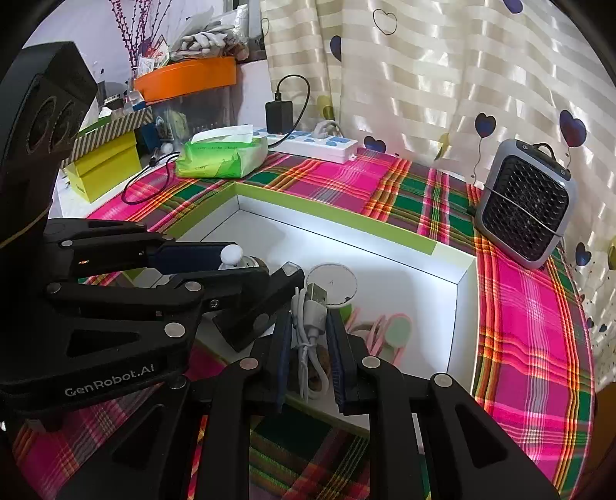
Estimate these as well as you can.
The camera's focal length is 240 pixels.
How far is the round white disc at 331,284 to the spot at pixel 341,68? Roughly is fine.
429 millimetres
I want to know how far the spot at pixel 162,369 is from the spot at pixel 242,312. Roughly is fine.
74 millimetres
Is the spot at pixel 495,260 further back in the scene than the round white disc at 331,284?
yes
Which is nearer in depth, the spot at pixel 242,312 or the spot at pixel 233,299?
the spot at pixel 233,299
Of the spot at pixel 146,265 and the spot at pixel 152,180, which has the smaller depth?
the spot at pixel 146,265
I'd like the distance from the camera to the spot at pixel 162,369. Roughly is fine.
59 millimetres
